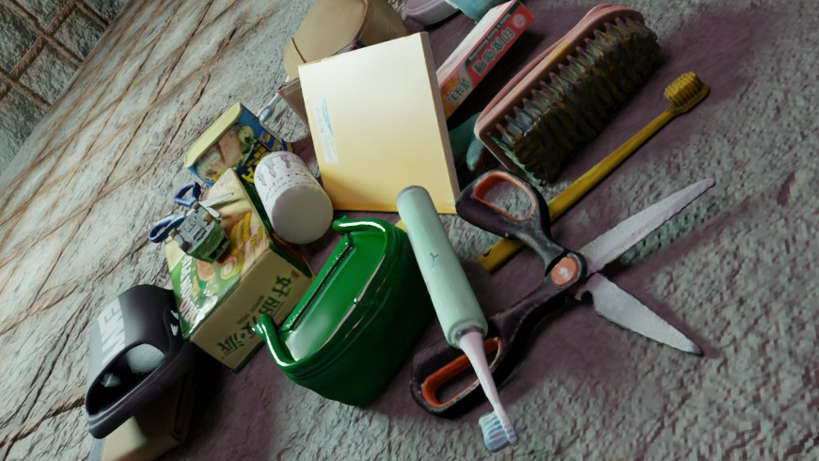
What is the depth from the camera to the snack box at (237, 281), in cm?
85.6
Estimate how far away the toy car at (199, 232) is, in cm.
81.0
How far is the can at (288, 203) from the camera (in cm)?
84.9
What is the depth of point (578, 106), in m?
0.592
